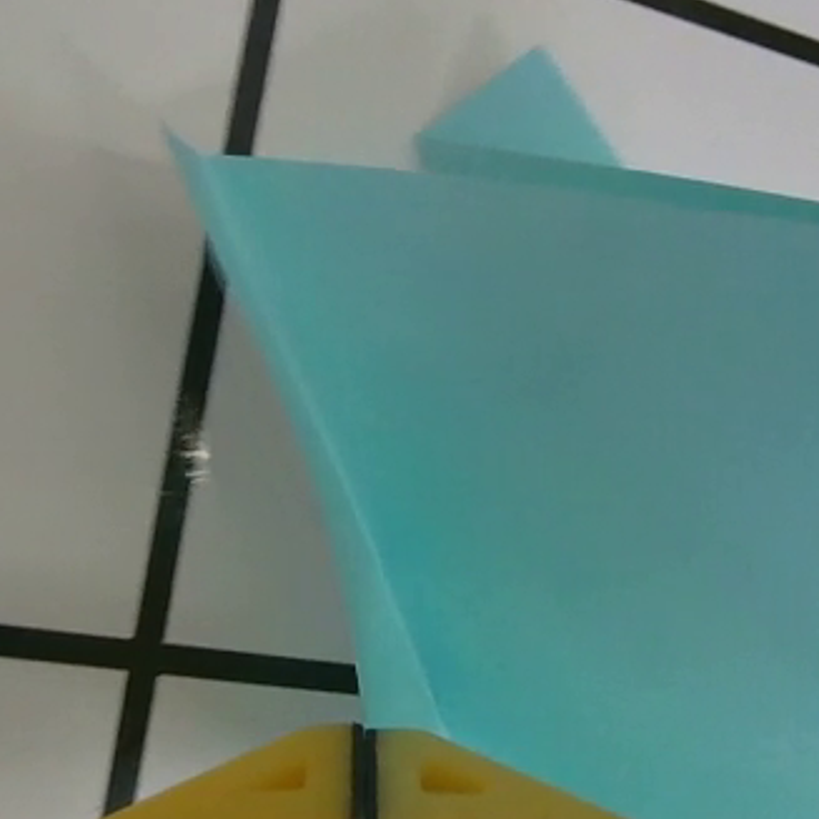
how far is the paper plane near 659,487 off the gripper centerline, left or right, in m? Right 0.042 meters.
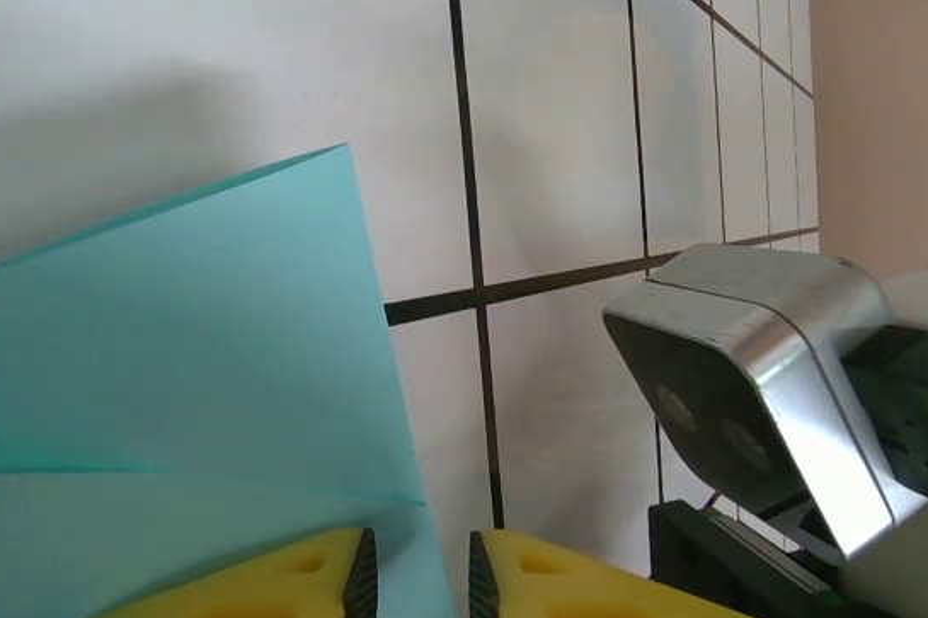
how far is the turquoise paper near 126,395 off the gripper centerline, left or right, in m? Left 0.031 meters.
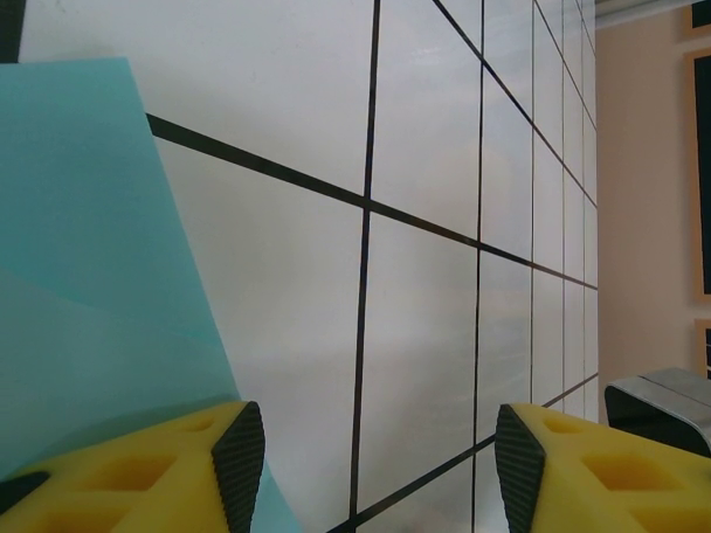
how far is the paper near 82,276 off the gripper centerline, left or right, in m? Left 0.052 meters.
